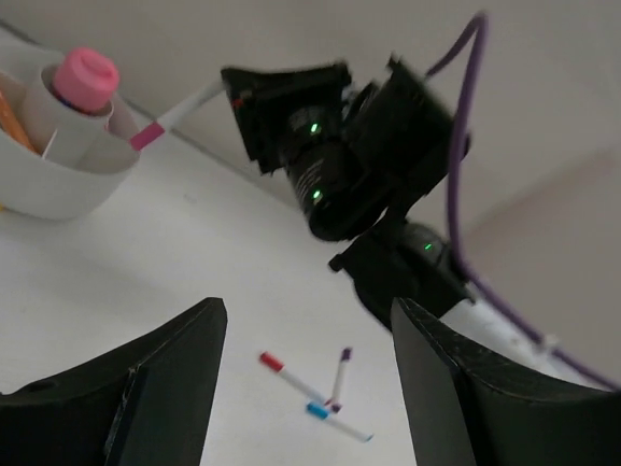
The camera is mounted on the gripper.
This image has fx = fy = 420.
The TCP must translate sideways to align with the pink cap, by 0.188 m left.
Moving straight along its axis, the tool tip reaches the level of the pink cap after 0.253 m.
